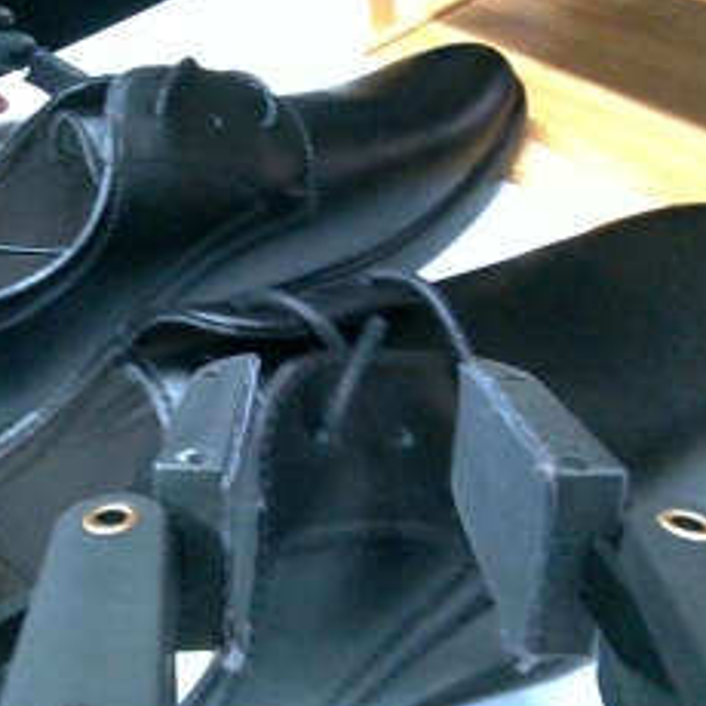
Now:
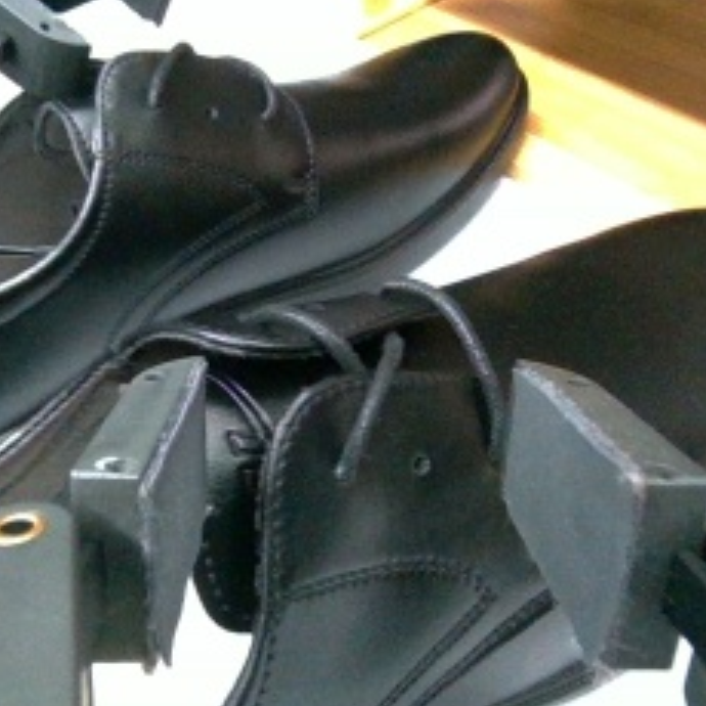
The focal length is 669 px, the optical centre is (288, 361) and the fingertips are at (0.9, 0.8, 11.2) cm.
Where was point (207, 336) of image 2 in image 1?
[202, 317]
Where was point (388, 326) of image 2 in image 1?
[372, 310]
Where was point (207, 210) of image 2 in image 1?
[212, 211]
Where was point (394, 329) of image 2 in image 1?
[377, 312]
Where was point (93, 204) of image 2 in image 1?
[104, 206]
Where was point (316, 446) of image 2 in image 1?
[300, 414]
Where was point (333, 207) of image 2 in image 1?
[334, 208]
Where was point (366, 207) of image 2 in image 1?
[368, 209]
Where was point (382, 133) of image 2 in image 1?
[382, 139]
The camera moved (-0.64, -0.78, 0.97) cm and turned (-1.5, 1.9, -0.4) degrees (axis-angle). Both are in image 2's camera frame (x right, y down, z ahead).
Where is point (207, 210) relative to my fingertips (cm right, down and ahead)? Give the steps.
In image 1: (212, 211)
Lens distortion: small
With the camera's turn undone = (212, 211) rotated by (1.5, -1.9, 0.4) degrees = (190, 191)
Shift in y = 191 - 210 = -19 px
Pixels from centre = 191 - 361 = -170 px
Depth = (focal length · move down - pixels from centre · move ahead) / shift = (669 · (-0.78) - (-170) · 0.97) / (-19) = (-521.82 - (-164.9)) / (-19) = -356.92 / (-19) = 18.8 cm
Right of the camera = (x - centre x) · depth / focal length = (207 - 288) · 18.8 / 669 = -2.3 cm
Down from the camera = (y - centre y) · depth / focal length = (210 - 361) · 18.8 / 669 = -4.2 cm
Offset = (right, down, depth) - fingertips = (-2.3, -4.2, 18.8) - (0.9, 0.8, 11.2) = (-3.2, -5.0, 7.6) cm
If I closed now, would that point be between the fingertips? no
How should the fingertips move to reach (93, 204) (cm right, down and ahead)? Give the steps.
In image 1: (104, 206)
Lens distortion: small
With the camera's turn undone = (104, 206) rotated by (1.5, -1.9, 0.4) degrees = (80, 184)
Shift in y = 184 - 204 = -20 px
Pixels from centre = 184 - 361 = -177 px
Depth = (focal length · move down - pixels from centre · move ahead) / shift = (669 · (-0.78) - (-177) · 0.97) / (-20) = (-521.82 - (-171.69)) / (-20) = -350.13 / (-20) = 17.5 cm
Right of the camera = (x - centre x) · depth / focal length = (93 - 288) · 17.5 / 669 = -5.1 cm
Down from the camera = (y - centre y) · depth / focal length = (204 - 361) · 17.5 / 669 = -4.1 cm
Offset = (right, down, depth) - fingertips = (-5.1, -4.1, 17.5) - (0.9, 0.8, 11.2) = (-6.0, -4.9, 6.3) cm
If I closed now, would that point be between the fingertips? no
